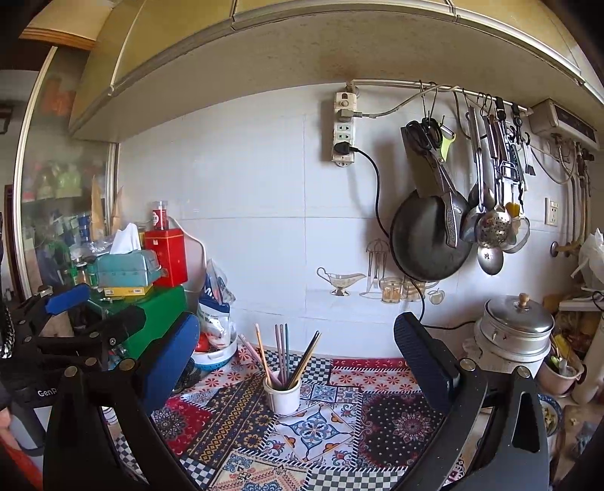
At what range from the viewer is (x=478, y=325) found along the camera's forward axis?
1.467 ft

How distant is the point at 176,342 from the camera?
0.090m

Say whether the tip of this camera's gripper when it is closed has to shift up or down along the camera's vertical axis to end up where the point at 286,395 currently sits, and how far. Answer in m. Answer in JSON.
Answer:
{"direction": "down", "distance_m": 0.295}

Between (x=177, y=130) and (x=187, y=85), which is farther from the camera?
(x=177, y=130)

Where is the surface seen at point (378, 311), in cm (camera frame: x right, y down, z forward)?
(23.2, 17.4, 60.8)

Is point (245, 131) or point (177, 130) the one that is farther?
point (177, 130)

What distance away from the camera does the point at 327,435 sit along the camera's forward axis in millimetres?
405

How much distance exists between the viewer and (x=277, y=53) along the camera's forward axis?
372mm

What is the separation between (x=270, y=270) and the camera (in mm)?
674

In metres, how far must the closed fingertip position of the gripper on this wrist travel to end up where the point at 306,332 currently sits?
0.591

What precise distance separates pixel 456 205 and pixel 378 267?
0.262m

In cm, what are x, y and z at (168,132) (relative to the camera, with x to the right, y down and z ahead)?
(-47.2, -43.5, 69.5)

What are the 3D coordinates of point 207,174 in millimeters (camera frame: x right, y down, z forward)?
(-277, -238, 677)

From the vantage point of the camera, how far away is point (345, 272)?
0.615m

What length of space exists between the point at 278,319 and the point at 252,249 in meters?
0.228

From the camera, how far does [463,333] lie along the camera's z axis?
0.540m

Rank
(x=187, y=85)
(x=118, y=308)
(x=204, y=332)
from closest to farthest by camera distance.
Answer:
(x=187, y=85)
(x=118, y=308)
(x=204, y=332)

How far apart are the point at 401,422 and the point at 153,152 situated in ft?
3.870

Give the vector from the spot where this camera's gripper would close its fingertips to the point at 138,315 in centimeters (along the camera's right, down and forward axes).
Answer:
(-10.9, 0.9, 0.0)

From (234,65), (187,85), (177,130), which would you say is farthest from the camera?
(177,130)

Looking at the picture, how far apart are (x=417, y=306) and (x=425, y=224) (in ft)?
0.823

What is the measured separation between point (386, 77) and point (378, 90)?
4.7cm

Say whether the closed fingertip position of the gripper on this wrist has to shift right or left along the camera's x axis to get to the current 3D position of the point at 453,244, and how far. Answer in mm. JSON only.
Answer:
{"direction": "right", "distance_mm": 336}

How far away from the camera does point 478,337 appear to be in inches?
16.36

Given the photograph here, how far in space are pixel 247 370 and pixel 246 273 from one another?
0.306 m

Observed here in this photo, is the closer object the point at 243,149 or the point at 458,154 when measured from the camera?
the point at 458,154

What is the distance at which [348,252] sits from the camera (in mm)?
602
